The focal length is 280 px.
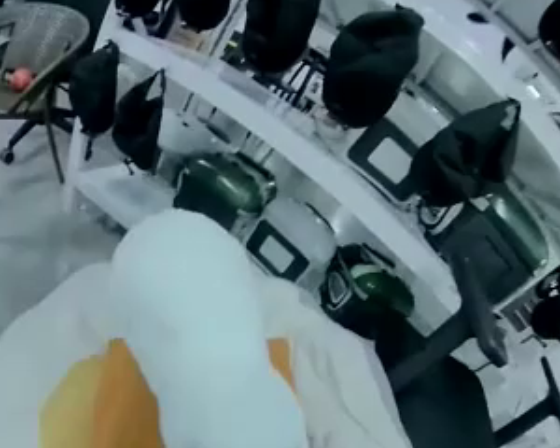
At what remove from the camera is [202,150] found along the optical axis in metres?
1.109

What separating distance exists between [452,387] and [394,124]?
72.0 cm

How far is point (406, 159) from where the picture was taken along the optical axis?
0.777m

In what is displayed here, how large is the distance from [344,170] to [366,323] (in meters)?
0.612

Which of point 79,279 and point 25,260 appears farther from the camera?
point 25,260

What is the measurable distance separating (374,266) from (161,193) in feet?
2.767

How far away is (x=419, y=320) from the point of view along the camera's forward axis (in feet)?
3.669

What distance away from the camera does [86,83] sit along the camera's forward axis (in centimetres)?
67.3

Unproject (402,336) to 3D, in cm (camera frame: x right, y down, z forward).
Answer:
(30.7, 25.9, 63.0)

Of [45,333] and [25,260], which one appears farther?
[25,260]

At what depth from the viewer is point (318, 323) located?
2.008ft

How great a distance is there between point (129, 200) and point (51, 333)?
581mm

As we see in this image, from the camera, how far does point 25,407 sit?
30.1cm

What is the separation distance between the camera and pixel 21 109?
0.662m

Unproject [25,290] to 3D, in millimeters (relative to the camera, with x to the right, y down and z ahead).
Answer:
(-735, 139, 625)

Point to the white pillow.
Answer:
[210,344]

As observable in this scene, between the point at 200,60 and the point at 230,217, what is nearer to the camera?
the point at 200,60

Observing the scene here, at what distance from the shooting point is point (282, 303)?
0.666m
